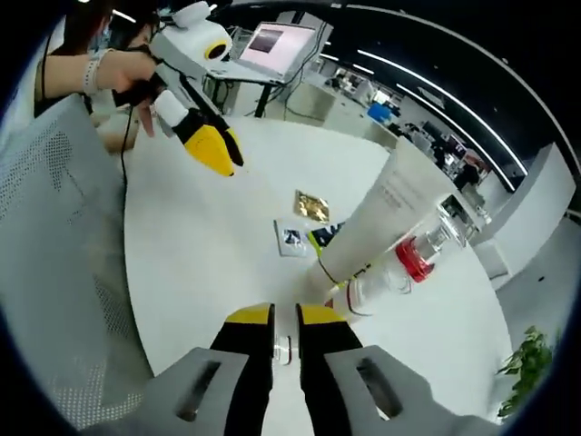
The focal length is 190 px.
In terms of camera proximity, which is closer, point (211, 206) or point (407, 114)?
point (211, 206)

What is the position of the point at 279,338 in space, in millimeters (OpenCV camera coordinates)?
(-9, 123, 170)

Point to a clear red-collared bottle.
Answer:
(413, 253)

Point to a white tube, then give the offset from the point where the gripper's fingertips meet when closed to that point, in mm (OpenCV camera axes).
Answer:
(385,213), offset (71, -60, 19)

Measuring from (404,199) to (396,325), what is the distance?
8.30 inches

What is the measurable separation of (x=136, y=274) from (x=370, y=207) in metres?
0.244

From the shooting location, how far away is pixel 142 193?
219 millimetres

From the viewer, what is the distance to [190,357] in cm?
5.1

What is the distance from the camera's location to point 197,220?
0.759 ft

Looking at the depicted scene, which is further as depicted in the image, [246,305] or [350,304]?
[246,305]

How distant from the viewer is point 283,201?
0.319 meters

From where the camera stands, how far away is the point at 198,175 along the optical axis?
0.941ft

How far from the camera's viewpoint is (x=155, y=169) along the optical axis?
260 millimetres

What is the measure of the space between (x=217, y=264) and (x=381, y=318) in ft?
0.768

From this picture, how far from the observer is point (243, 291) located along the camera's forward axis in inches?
7.62

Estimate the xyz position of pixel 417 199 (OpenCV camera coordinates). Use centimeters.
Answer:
(10.1, -1.5, 12.5)

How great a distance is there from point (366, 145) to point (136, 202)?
0.941 metres

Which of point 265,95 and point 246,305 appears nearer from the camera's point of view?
point 246,305

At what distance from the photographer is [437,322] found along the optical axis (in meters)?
0.250
